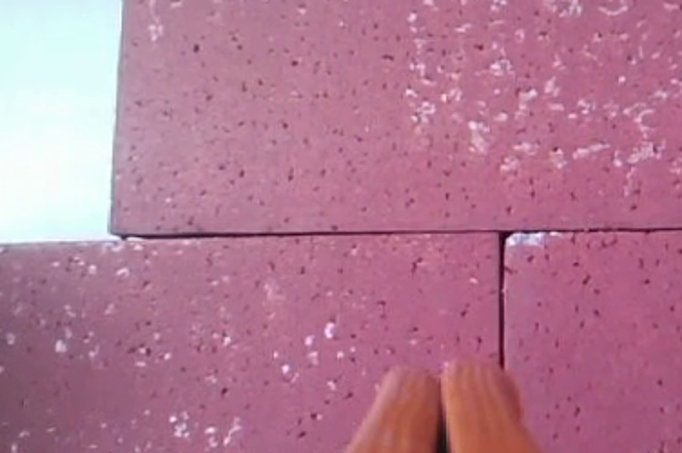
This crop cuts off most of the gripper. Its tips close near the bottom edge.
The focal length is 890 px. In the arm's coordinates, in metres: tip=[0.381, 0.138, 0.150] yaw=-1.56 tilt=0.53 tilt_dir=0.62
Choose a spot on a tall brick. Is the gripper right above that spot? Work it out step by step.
Tall brick: pixel (643, 17)
Spot straight below the gripper: (583, 352)
Gap right in the image ≈ 0.015 m
Gap up in the image ≈ 0.090 m
Image right, in the arm's axes = (cos(yaw), sin(yaw)) = (cos(-1.56), sin(-1.56)) = (0.011, -1.000)
Image up, in the arm's axes = (-sin(yaw), cos(yaw)) = (1.000, 0.011)
Move = gap right · image right + gap up · image up = 0.015 · (0.011, -1.000) + 0.090 · (1.000, 0.011) = (0.090, -0.014) m
Target = tip + move = (0.381, 0.138) + (0.090, -0.014) = (0.471, 0.124) m
Distance to move = √(0.090² + (-0.014)²) = 0.091 m
Lined up (within 0.02 m)? 0.091 ≥ 0.02, so no
